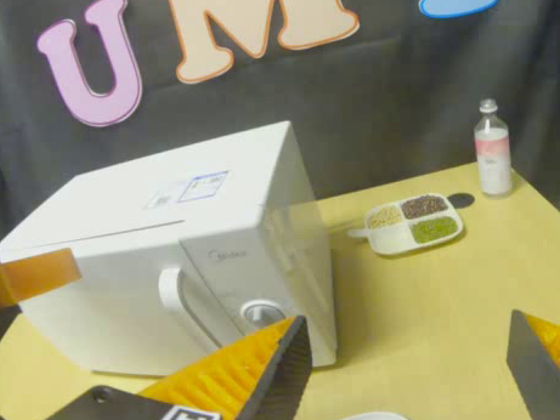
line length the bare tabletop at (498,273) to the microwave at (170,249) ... 39.7 centimetres.
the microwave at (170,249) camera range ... 33.8 centimetres.
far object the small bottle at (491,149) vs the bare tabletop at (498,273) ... The small bottle.
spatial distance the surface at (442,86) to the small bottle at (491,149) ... 19.8 centimetres.
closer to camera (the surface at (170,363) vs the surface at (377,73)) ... The surface at (170,363).
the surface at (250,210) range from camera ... 32.7 centimetres.
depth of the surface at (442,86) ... 66.0 centimetres.
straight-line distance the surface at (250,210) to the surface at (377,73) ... 48.5 centimetres.
